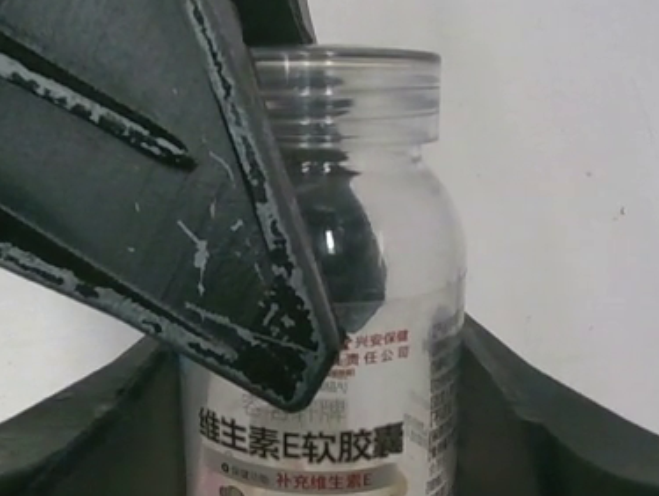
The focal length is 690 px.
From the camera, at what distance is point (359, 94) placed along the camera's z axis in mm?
97

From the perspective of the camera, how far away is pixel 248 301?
93mm

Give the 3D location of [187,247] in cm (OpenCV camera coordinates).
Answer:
(-1.9, 0.0, 9.3)

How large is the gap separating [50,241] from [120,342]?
0.762 ft

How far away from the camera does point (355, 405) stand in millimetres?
102

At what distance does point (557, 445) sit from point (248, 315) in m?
0.04

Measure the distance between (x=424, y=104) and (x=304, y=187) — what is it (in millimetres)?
23

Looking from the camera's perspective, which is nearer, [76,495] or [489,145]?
[76,495]

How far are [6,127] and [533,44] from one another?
382 mm

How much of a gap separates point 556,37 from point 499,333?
0.20m

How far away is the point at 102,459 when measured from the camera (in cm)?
8.2

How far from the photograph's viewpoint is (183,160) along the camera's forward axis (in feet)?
0.30

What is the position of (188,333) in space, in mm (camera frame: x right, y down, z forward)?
(-19, 12, 95)

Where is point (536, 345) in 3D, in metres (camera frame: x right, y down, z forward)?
(0.106, 0.050, 0.349)

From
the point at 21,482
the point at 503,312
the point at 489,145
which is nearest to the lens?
the point at 21,482

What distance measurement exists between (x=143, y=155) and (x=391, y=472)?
6.0cm

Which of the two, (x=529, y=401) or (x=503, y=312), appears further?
(x=503, y=312)

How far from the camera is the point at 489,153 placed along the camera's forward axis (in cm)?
38.4

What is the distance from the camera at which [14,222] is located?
0.309 feet

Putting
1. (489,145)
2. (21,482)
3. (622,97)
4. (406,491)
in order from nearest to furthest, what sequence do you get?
(21,482) < (406,491) < (489,145) < (622,97)

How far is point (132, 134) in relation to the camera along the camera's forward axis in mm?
91

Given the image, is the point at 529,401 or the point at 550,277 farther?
the point at 550,277

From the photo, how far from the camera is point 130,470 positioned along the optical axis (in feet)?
0.31
